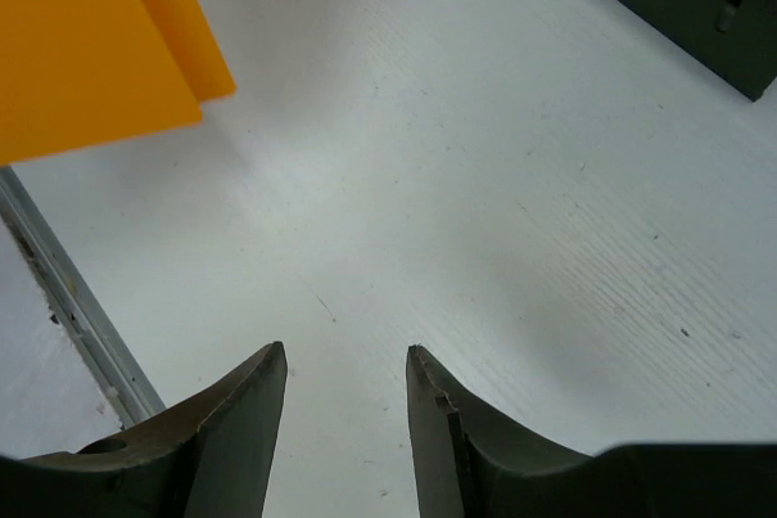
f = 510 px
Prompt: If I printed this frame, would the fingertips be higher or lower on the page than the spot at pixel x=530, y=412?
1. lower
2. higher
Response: 2.

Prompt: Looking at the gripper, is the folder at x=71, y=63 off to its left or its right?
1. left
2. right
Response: 1.

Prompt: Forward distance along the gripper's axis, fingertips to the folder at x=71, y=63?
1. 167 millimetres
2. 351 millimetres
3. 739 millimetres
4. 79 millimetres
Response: 1.

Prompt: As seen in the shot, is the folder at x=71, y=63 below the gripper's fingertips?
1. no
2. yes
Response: 1.

